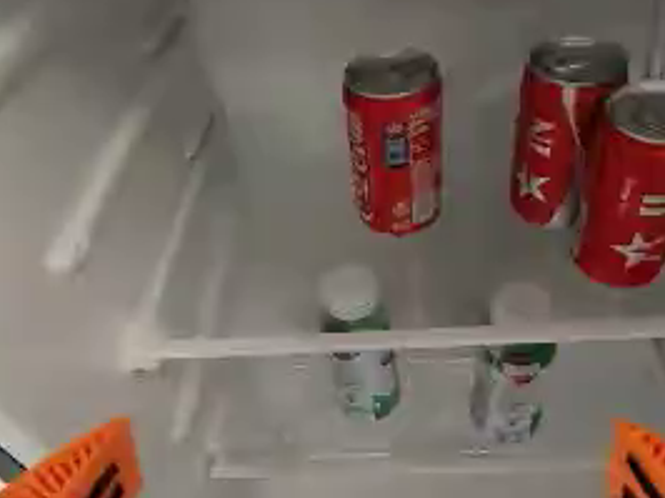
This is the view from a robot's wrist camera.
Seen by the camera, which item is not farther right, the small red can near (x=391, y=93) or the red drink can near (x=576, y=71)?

the small red can

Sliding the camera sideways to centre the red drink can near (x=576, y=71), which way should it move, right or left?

right

